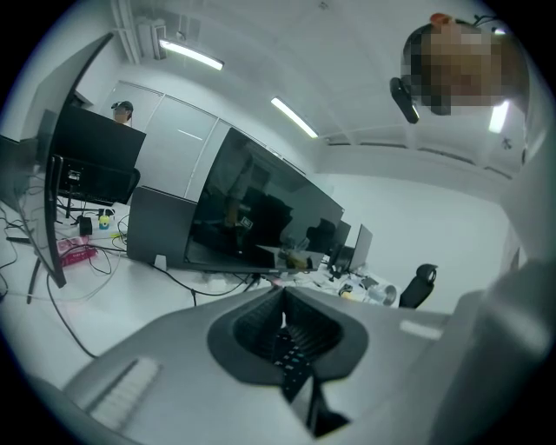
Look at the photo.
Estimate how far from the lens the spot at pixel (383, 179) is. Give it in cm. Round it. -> 238 cm
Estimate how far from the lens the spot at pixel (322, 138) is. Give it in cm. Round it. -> 365 cm
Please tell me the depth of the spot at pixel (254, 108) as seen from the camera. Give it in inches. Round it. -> 94 in
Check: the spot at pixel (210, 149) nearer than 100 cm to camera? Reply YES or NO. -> NO
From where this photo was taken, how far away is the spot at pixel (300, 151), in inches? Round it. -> 134 in
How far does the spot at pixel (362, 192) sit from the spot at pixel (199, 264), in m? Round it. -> 3.24 m
